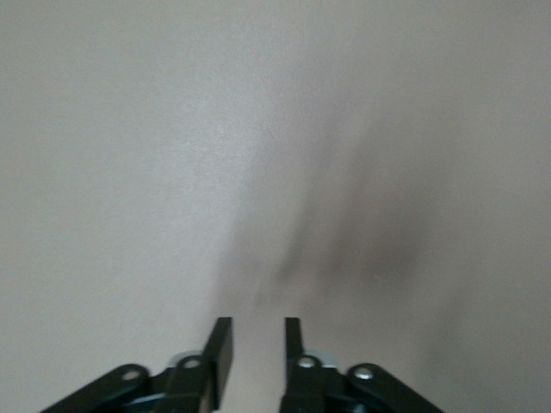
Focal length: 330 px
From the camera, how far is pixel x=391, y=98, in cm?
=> The camera is 17.7 cm from pixel x=391, y=98.
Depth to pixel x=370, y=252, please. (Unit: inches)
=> Somewhere near 7.4 in.
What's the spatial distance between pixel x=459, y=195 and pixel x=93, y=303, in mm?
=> approx 215 mm
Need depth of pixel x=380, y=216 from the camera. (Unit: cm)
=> Estimated at 18.5 cm.
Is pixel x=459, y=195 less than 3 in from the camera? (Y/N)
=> N
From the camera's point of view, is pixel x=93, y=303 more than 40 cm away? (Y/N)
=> N
